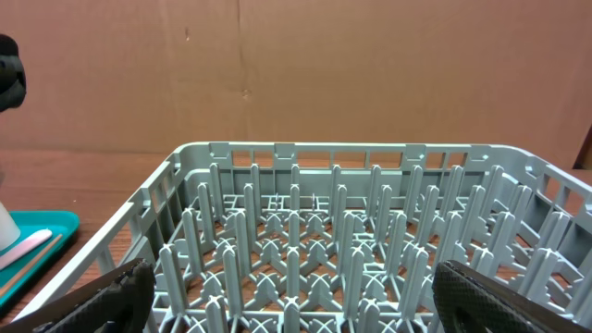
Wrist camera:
How much left-right adjustment before the fingers are lined up with the thin wooden stick at pixel <43, 251> in cm? Round it. -> left 30
Tell me how far into the scene the thin wooden stick at pixel <43, 251> sits, measured from the camera. Measure in cm. Round it. -> 36
